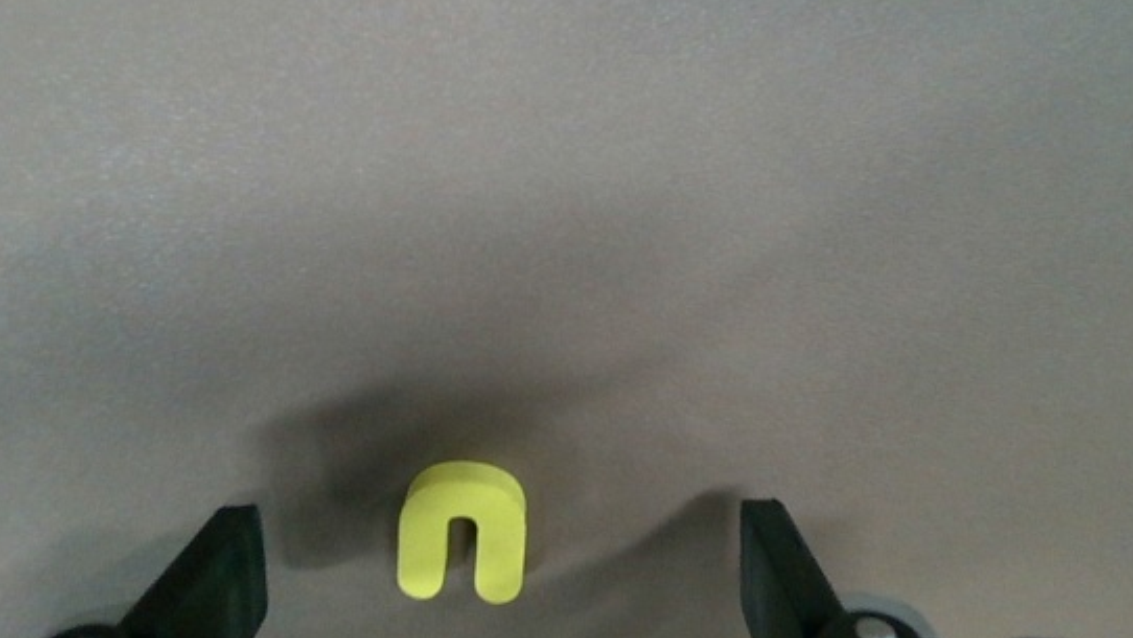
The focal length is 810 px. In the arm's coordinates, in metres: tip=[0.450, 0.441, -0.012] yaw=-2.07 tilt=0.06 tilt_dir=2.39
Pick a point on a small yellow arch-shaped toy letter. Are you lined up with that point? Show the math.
Small yellow arch-shaped toy letter: pixel (448, 492)
Going straight down, the gripper lands at: (503, 513)
Offset right in the picture ≈ -0.008 m
Offset up in the picture ≈ 0.014 m
Picture right, in the arm's axes = (cos(yaw), sin(yaw)) = (cos(-2.07), sin(-2.07)) = (-0.479, -0.878)
Picture up, in the arm's axes = (-sin(yaw), cos(yaw)) = (0.878, -0.479)
Move = offset right × picture right + offset up × picture up = -0.008 × (-0.479, -0.878) + 0.014 × (0.878, -0.479) = (0.016, 0.000) m
New position = tip + move = (0.450, 0.441) + (0.016, 0.000) = (0.466, 0.441) m
Distance to move = √(0.016² + 0.000²) = 0.016 m
Lined up (within 0.02 m)? 0.016 < 0.02, so yes
